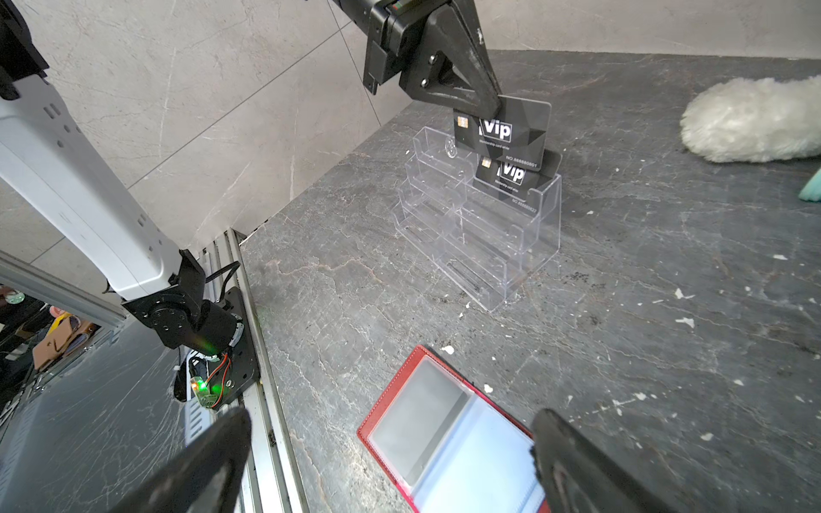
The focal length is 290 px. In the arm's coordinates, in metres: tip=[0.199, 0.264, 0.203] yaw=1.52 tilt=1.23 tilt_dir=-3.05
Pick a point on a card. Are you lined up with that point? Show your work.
Card: pixel (509, 137)
Spot straight below the gripper: (479, 484)
Gap right in the picture ~ 0.089 m
Gap up in the picture ~ 0.206 m
Picture right, in the arm's axes = (cos(yaw), sin(yaw)) = (cos(1.52), sin(1.52)) = (0.051, 0.999)
Picture up, in the arm's axes = (-sin(yaw), cos(yaw)) = (-0.999, 0.051)
Move = gap right * picture right + gap up * picture up = 0.089 * (0.051, 0.999) + 0.206 * (-0.999, 0.051) = (-0.201, 0.099) m
Goal = tip + move = (0.199, 0.264) + (-0.201, 0.099) = (-0.002, 0.363) m
Distance to move = sqrt((-0.201)**2 + 0.099**2) = 0.224 m
Lined up (within 0.02 m)? 0.224 >= 0.02, so no
